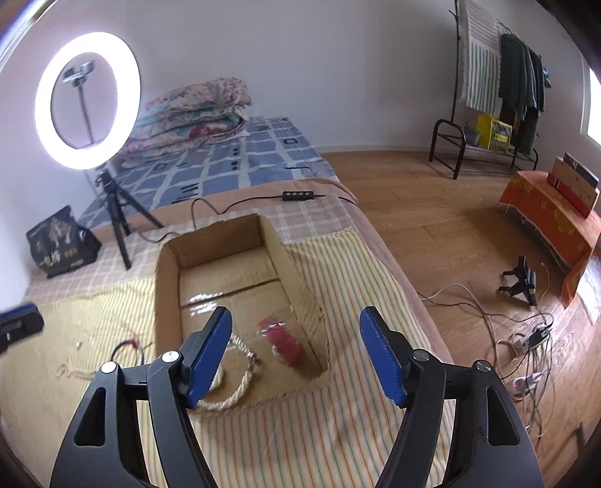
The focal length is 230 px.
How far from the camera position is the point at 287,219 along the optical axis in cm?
44.7

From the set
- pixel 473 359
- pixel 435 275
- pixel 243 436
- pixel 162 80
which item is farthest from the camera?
pixel 162 80

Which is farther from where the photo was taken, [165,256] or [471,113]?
[471,113]

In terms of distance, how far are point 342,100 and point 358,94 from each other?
0.13m

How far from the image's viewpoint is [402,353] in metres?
0.07

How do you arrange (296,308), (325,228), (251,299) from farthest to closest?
1. (325,228)
2. (251,299)
3. (296,308)

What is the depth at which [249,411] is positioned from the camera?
20.0 centimetres

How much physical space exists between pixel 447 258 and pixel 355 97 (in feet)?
4.15

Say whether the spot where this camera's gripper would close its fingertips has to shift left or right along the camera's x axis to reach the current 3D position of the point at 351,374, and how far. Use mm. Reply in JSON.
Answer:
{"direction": "right", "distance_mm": 61}

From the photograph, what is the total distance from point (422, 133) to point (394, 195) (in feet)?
3.24

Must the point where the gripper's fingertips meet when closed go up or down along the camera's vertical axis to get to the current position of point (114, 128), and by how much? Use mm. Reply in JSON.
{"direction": "up", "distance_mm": 232}

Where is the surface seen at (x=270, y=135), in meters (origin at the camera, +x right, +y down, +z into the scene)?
(-0.124, -0.552, 1.020)

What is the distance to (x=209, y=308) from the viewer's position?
0.976 ft

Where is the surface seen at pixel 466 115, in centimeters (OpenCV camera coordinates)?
(141.5, -111.1, 127.7)

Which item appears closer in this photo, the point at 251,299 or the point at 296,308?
the point at 296,308

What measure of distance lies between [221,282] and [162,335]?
0.13 meters

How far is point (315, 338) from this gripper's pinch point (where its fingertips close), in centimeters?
13.2

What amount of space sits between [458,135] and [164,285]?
2.11 meters

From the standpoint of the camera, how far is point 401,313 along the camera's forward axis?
0.901ft

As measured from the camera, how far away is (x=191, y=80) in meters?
1.07

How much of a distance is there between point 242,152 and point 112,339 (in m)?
0.79

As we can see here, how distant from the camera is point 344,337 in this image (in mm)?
261

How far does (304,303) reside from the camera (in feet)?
0.85

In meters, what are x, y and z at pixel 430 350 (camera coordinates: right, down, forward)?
(0.167, 0.125, 0.232)

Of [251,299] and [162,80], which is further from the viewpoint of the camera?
[162,80]

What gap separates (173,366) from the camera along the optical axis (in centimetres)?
6.5

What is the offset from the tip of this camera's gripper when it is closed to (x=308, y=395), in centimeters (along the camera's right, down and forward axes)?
(1.2, 12.0, 8.3)
